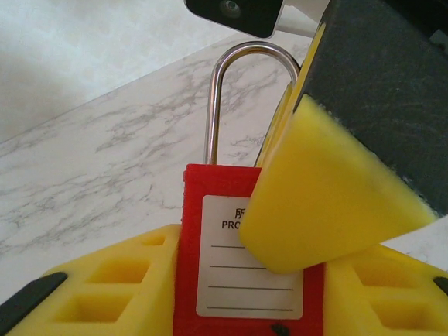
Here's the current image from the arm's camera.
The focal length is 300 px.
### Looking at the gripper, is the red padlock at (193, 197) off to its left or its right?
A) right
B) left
B

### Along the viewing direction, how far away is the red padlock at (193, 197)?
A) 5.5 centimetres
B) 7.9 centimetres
B

